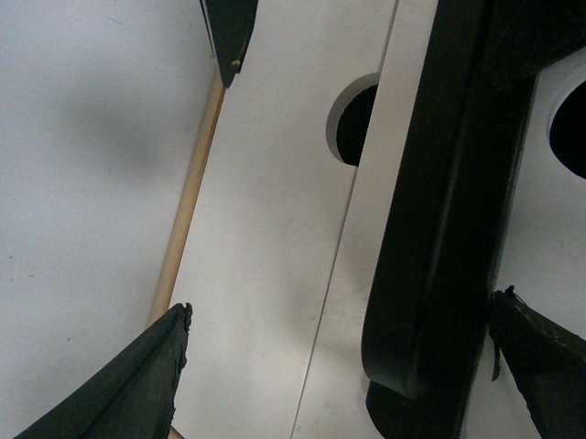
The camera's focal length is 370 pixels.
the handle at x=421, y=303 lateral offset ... right 0.9in
